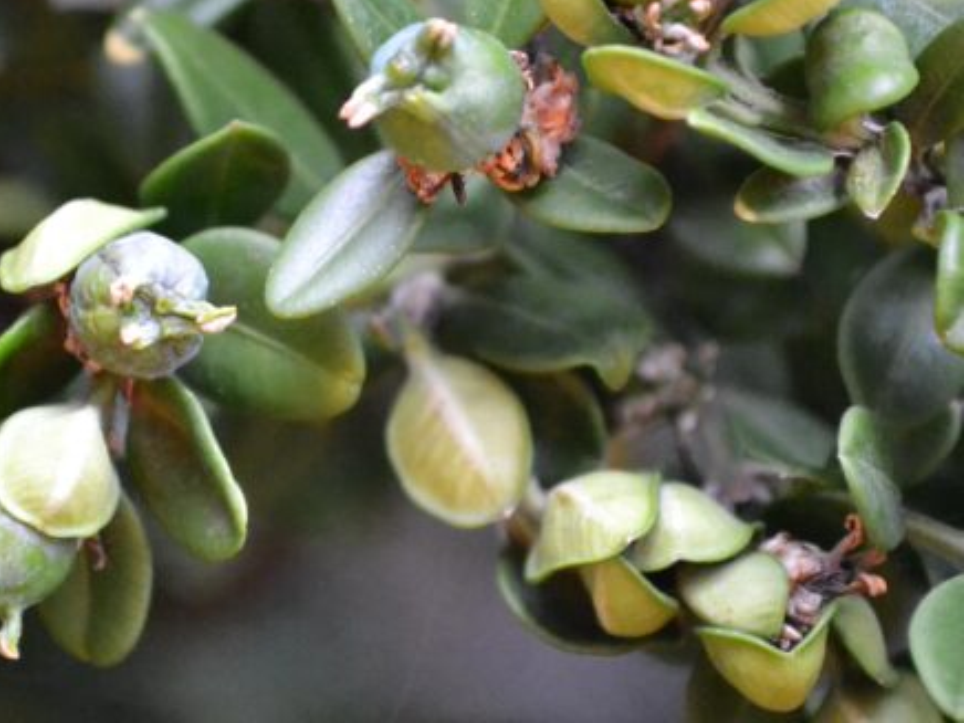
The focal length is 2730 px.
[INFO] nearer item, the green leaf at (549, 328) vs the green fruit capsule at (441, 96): the green fruit capsule
